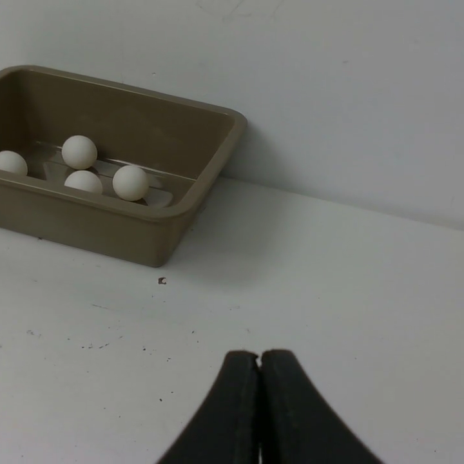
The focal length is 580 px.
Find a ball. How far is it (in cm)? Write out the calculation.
Position in the image: (78, 147)
Edges: (62, 152), (96, 152)
Size in pixels = 96 - 62 = 34 px
Actual size ≈ 3.9 cm
Distance from the camera = focal length × actual size / size in pixels = 580 × 3.9 / 34 = 66.5 cm
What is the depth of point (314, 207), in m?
0.69
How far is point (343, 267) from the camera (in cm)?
60.9
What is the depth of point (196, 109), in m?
0.66
